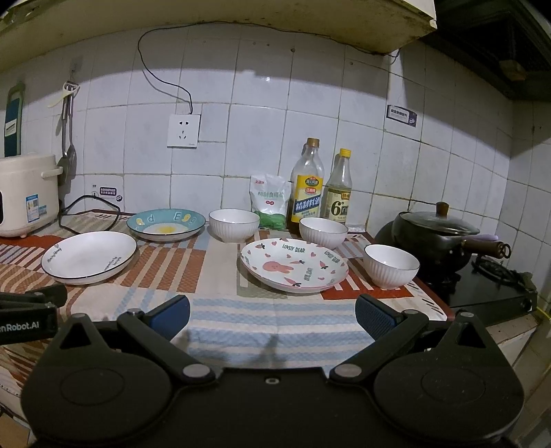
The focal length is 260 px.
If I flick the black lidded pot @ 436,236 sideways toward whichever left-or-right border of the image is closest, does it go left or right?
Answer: Right.
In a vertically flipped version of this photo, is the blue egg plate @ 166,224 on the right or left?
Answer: Left.
